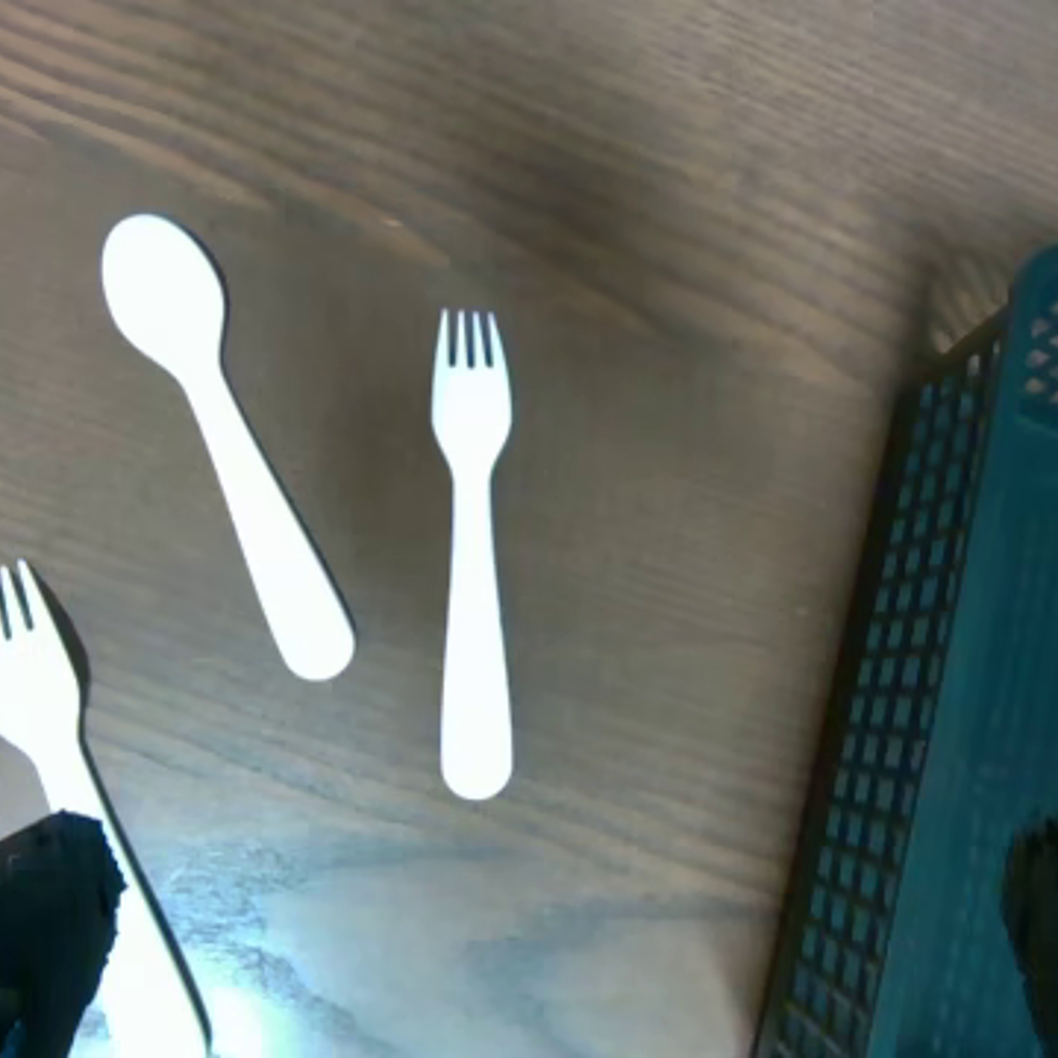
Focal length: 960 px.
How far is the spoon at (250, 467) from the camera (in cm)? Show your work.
Real span: about 16.0 cm
Opposite edges: (126, 218), (348, 662)
Span in the image = sqrt((348 - 126)^2 + (662 - 218)^2) = 496 px
Depth = focal length * real span / span in the image = 960 * 16.0 / 496 = 31.0 cm
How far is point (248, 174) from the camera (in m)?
0.316
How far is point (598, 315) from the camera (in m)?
0.333
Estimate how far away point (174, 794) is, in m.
0.286
